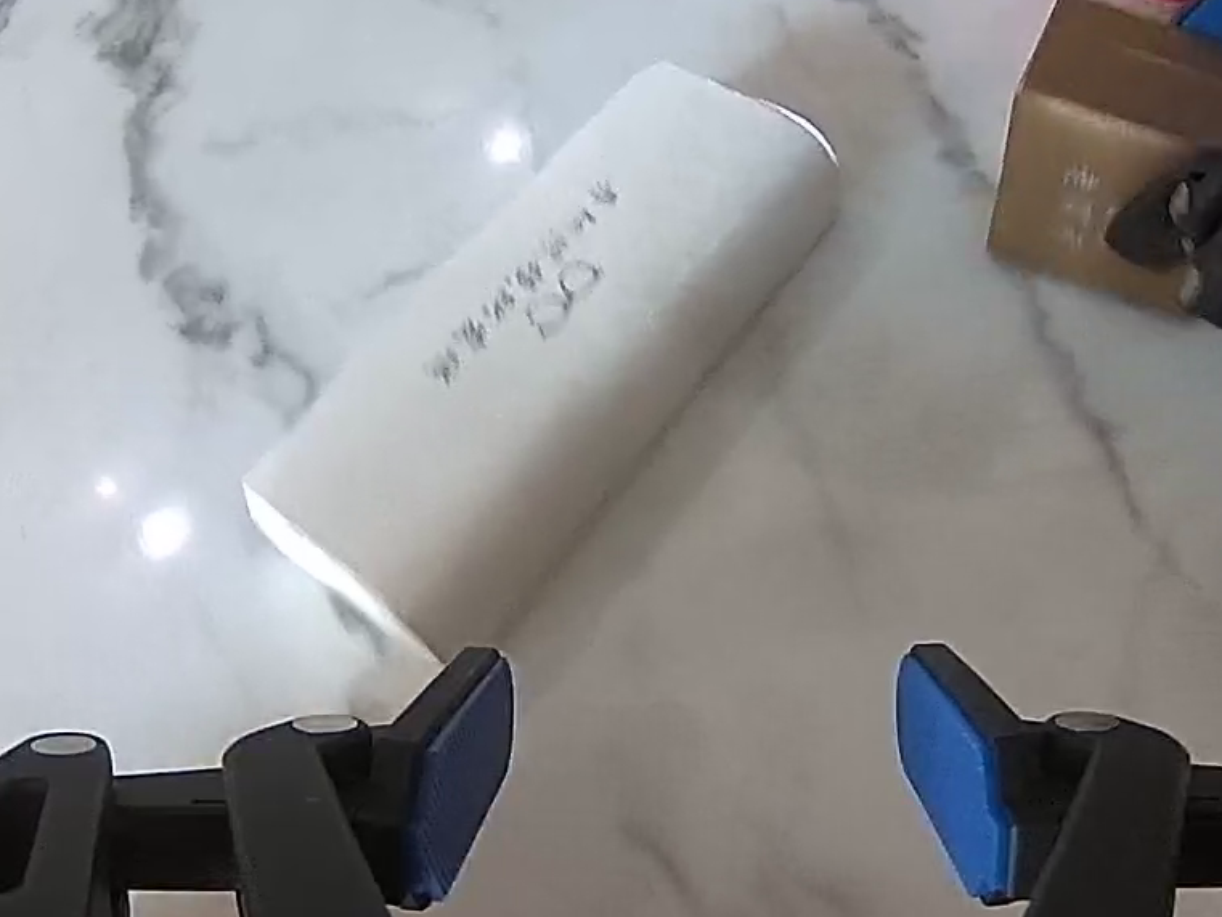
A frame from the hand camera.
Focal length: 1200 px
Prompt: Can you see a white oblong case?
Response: yes

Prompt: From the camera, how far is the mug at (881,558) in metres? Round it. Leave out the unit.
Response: not visible

